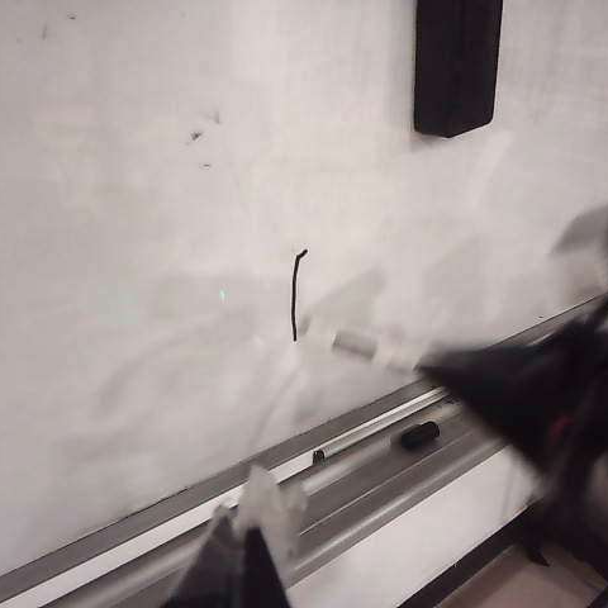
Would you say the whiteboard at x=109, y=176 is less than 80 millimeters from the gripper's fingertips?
no
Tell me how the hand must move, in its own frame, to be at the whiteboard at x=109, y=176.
left by 70 millimeters, up by 107 millimeters and forward by 108 millimeters
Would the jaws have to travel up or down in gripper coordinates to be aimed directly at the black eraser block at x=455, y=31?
up
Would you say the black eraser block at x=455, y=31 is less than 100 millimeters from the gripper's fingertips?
no
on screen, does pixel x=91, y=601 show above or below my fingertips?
below
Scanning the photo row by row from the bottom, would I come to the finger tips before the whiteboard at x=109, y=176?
yes
